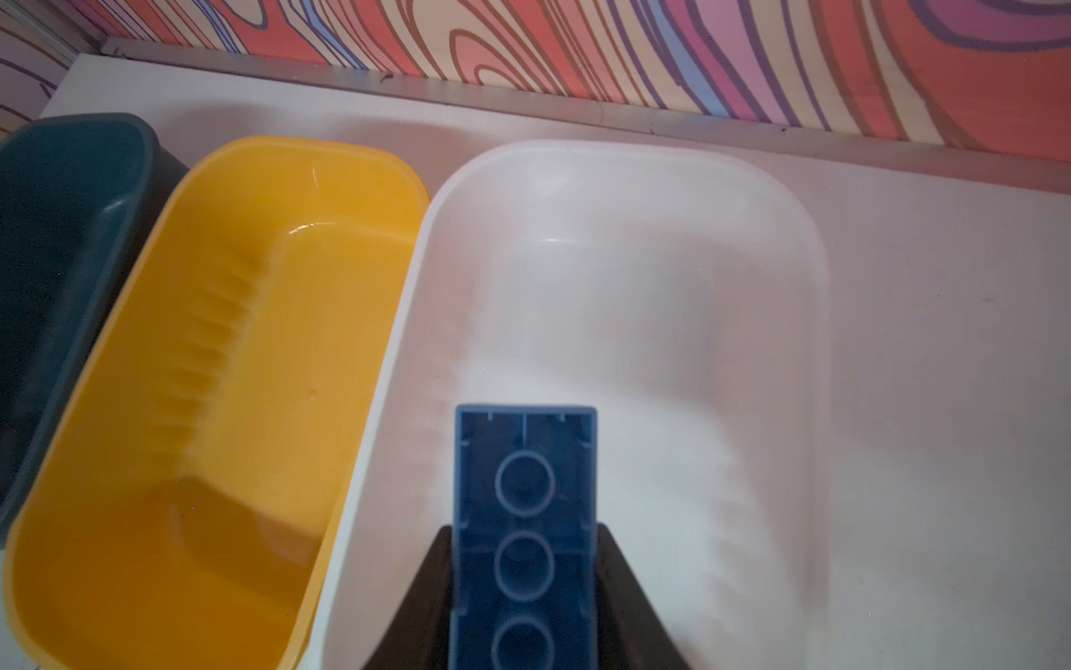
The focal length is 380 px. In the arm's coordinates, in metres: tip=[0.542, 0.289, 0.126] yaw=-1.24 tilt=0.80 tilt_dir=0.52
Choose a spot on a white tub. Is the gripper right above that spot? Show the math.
White tub: at (619, 273)
Going straight down, the gripper lands at: (509, 547)
Gap right in the image ≈ 0.044 m
Gap up in the image ≈ 0.116 m
Image right, in the arm's axes = (cos(yaw), sin(yaw)) = (cos(-1.24), sin(-1.24)) = (0.325, -0.946)
Image up, in the arm's axes = (-sin(yaw), cos(yaw)) = (0.946, 0.325)
Move = gap right * image right + gap up * image up = 0.044 * (0.325, -0.946) + 0.116 * (0.946, 0.325) = (0.124, -0.004) m
Goal = tip + move = (0.542, 0.289) + (0.124, -0.004) = (0.666, 0.285) m
Distance to move = sqrt(0.124^2 + (-0.004)^2) = 0.124 m
Lined up (within 0.02 m)? 0.124 >= 0.02, so no
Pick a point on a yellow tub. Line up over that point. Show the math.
Yellow tub: at (173, 531)
Going straight down, the gripper lands at: (509, 547)
Gap right in the image ≈ -0.225 m
Gap up in the image ≈ -0.017 m, ignoring height (the point only appears above the landing spot because of the viewpoint)
Image right, in the arm's axes = (cos(yaw), sin(yaw)) = (cos(-1.24), sin(-1.24)) = (0.325, -0.946)
Image up, in the arm's axes = (-sin(yaw), cos(yaw)) = (0.946, 0.325)
Move = gap right * image right + gap up * image up = -0.225 * (0.325, -0.946) + (-0.017) * (0.946, 0.325) = (-0.089, 0.207) m
Goal = tip + move = (0.542, 0.289) + (-0.089, 0.207) = (0.453, 0.496) m
Distance to move = sqrt((-0.089)^2 + 0.207^2) = 0.225 m
Lined up already (within 0.02 m)? 0.225 >= 0.02, so no
